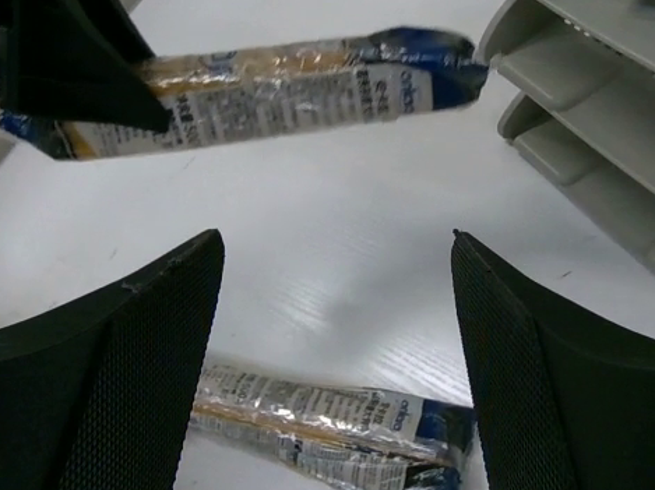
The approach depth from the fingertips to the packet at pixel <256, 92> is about 15.6 cm.
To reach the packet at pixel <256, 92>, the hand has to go left.
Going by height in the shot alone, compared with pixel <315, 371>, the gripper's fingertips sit higher.
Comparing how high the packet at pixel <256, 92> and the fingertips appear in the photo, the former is higher.
